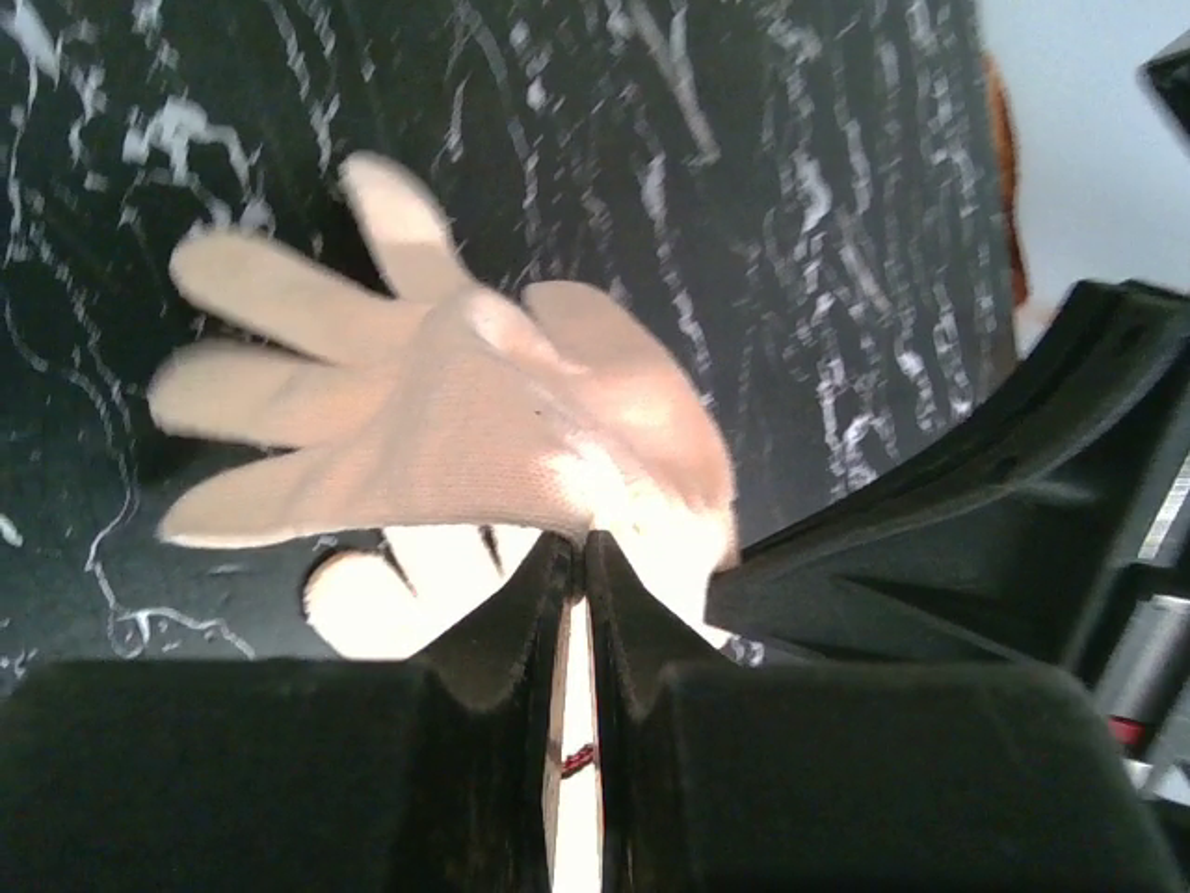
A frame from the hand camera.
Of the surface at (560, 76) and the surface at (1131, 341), the surface at (560, 76) is lower.
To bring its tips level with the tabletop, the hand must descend 5 inches.
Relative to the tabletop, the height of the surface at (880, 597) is 6 inches.
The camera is 9 inches above the tabletop.
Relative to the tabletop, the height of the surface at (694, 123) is 0 inches.
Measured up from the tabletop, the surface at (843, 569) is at 5 inches.
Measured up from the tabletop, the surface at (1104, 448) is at 7 inches.
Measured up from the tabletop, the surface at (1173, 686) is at 8 inches.
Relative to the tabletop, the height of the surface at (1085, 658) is 7 inches.
